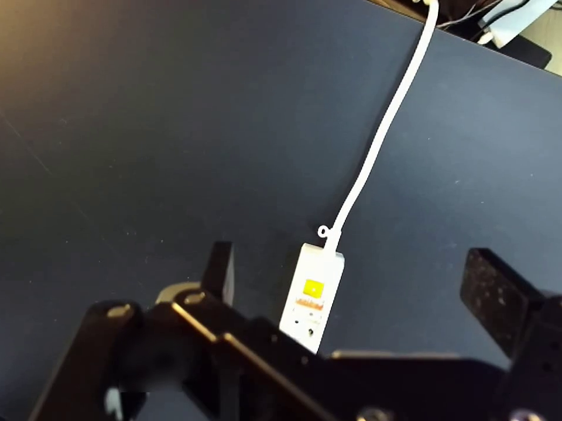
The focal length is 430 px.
the depth at the surface at [496, 73] in centimeters? Just the number. 44.9
Estimate how far from the lens the surface at [528, 401] is. [centimeters] Just the number. 7.3
Estimate, in the real 3D scene, the distance from the yellow square seen at [314, 288] to the surface at [257, 189]. [centimeters] Just the number. 13.2
what is distance of the yellow square seen at [314, 288] to the camera
[centimeters] Just the number. 48.9
What is the range offset of the surface at [257, 189] behind the surface at [351, 373] in centimeters? Just the number. 41.9
